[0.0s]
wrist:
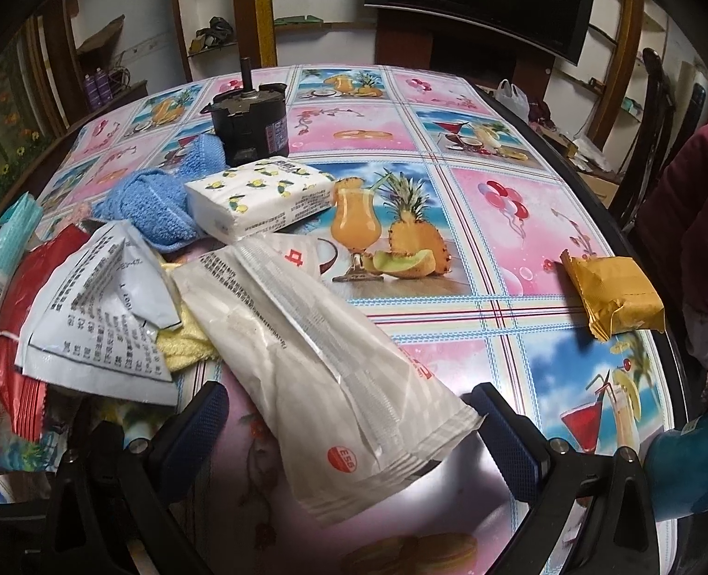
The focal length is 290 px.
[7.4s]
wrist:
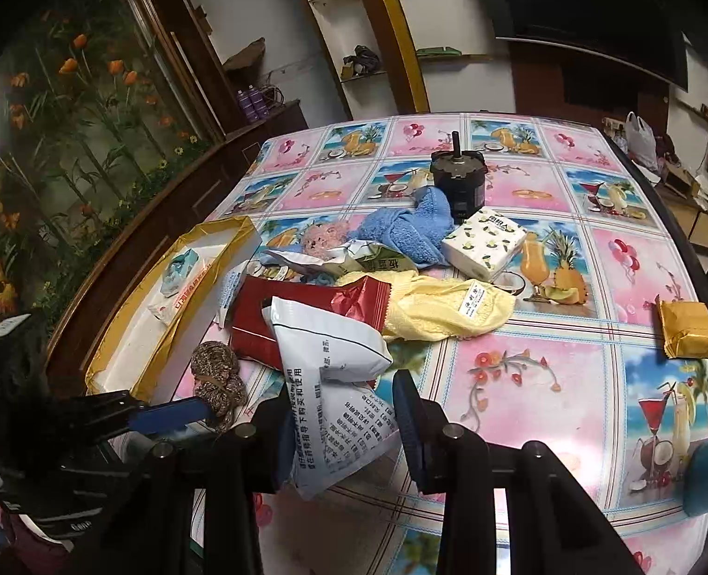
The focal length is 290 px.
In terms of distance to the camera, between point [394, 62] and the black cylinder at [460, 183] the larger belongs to point [394, 62].
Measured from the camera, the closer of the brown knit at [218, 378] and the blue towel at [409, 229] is the brown knit.
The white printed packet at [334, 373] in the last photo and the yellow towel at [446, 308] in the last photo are 126mm apart.
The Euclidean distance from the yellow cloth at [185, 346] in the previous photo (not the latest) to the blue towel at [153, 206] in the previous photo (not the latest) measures 80mm.
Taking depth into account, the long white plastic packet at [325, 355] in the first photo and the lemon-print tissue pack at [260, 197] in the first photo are 87mm apart.
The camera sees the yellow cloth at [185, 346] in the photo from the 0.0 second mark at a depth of 106mm.
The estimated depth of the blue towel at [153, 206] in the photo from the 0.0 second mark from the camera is 123mm.
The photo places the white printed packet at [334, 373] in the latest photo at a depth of 100mm.
